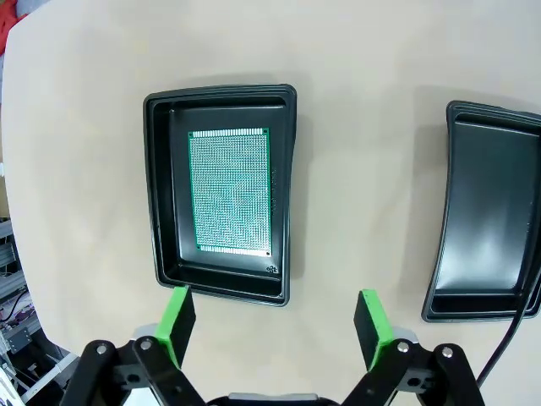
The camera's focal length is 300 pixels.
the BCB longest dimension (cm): 12.0
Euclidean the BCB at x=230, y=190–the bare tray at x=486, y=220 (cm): 24.6
